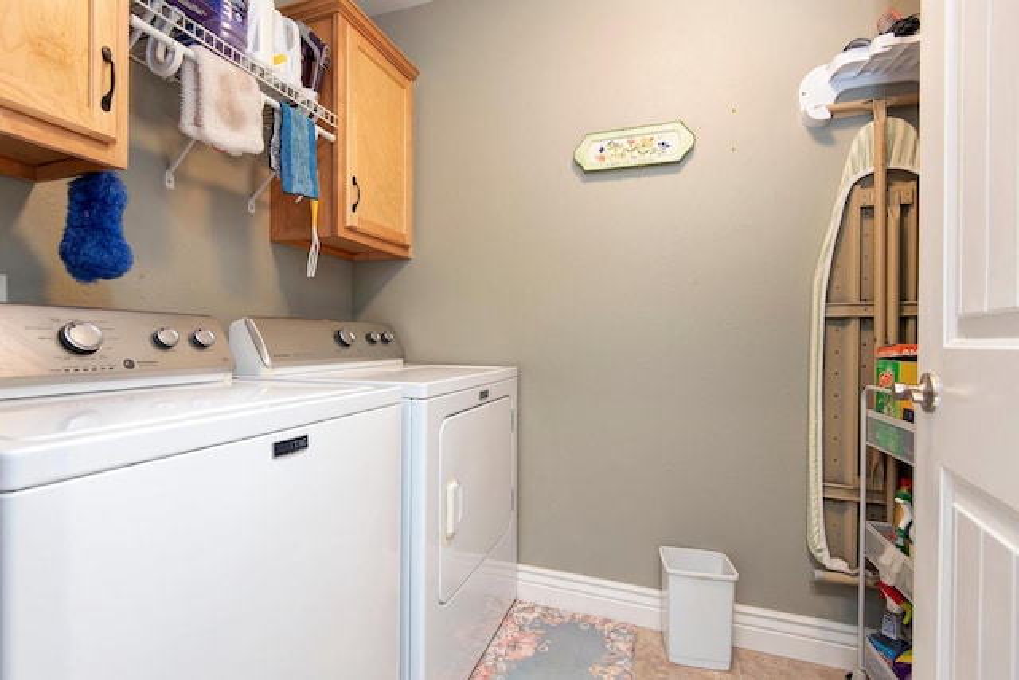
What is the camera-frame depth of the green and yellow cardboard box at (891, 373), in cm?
126.7
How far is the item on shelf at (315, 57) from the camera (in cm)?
161.9
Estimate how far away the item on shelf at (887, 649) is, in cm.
128.9
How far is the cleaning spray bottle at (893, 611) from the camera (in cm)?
130.0
